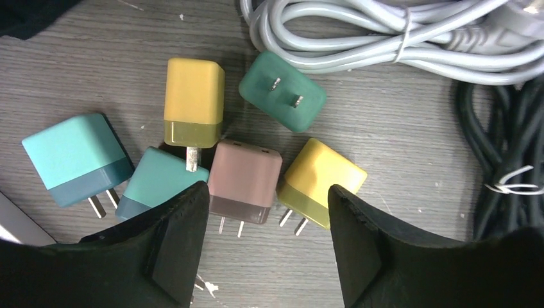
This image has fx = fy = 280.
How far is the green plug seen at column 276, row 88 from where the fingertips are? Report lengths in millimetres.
53 mm

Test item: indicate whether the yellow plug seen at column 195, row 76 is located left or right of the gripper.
Left

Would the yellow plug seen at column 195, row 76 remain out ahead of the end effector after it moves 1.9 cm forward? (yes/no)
Yes

